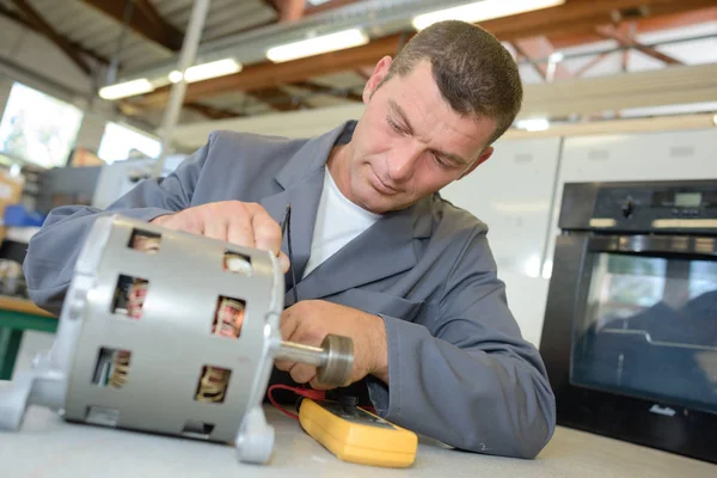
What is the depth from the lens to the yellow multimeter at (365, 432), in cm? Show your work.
Opposite edges: (297, 411), (415, 461)
Actual span parallel to the image plane ≈ 13.0 cm
Span in the image = √((415 − 297)² + (461 − 411)²) = 128 px
Focal length ≈ 590 px
Depth = focal length × actual span ÷ span in the image = 590 × 13.0 ÷ 128 = 59.9 cm
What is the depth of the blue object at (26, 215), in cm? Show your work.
Opposite edges: (3, 217), (44, 217)
Actual span parallel to the image plane ≈ 21.1 cm
Span in the image = 44 − 3 = 41 px
Depth = focal length × actual span ÷ span in the image = 590 × 21.1 ÷ 41 = 303.6 cm
